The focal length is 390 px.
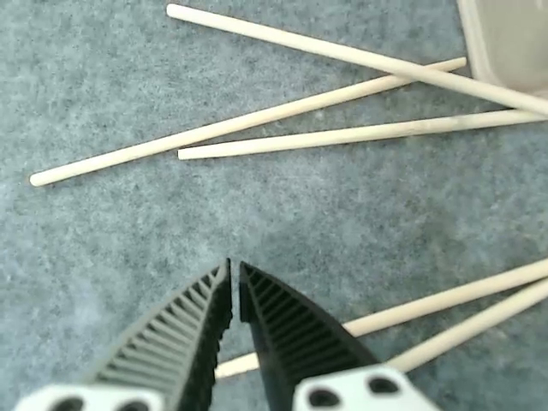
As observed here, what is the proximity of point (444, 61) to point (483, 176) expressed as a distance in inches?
2.06

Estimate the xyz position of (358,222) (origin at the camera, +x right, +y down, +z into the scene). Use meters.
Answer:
(0.035, 0.006, 0.158)

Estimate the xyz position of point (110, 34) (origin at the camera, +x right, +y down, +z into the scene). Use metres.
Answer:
(-0.077, -0.081, 0.183)

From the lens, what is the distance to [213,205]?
16.4cm

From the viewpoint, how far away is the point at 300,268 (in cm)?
15.6

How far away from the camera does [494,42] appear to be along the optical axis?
0.511 ft

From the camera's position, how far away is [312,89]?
16.9 cm

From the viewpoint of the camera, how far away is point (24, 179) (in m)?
0.175

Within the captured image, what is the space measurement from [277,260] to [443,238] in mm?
67

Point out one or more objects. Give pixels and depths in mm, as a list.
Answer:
- basket (513, 43): 152 mm

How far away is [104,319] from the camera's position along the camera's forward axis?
0.161 metres

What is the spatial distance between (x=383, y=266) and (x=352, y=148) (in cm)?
5.0

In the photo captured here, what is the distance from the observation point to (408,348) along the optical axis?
148 mm

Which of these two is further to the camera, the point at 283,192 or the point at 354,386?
the point at 283,192

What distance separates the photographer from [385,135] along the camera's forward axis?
162 mm

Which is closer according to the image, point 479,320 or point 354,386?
point 354,386

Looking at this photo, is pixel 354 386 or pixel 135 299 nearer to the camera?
pixel 354 386

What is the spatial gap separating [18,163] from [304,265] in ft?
0.449
